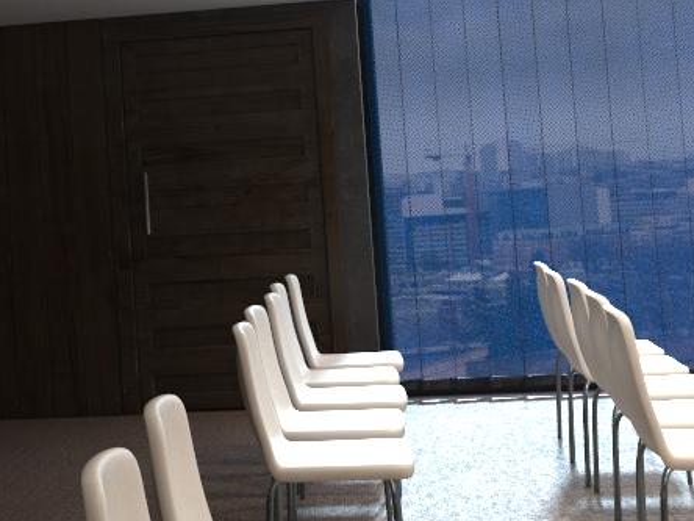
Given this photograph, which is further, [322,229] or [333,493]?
[322,229]

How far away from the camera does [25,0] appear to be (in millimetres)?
7370

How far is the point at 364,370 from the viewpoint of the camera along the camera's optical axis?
650 cm

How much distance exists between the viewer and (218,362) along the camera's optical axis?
8.46m

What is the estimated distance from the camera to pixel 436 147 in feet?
28.1

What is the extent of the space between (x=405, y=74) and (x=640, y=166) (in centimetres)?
150

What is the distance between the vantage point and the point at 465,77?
854 centimetres

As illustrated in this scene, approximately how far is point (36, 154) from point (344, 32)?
2055 mm

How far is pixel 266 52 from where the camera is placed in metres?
8.36

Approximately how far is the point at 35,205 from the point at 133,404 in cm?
137

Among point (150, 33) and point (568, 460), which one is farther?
point (150, 33)

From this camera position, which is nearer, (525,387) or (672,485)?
(672,485)

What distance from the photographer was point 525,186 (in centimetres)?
853

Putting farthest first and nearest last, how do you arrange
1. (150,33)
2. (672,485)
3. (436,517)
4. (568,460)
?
(150,33) > (568,460) > (672,485) > (436,517)

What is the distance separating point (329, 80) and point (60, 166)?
1.75 m

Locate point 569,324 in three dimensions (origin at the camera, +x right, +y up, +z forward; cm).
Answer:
(94, -26, 611)

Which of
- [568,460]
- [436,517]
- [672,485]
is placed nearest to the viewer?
[436,517]

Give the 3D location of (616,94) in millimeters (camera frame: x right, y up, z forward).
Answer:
(1614, 1010, 8469)

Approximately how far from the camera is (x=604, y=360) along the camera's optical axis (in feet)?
16.4

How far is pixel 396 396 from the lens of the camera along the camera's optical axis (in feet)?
18.8

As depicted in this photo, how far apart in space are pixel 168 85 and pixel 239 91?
0.45 meters

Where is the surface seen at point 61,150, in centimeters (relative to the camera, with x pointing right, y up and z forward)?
(-177, 67, 837)

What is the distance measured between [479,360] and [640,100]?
72.7 inches
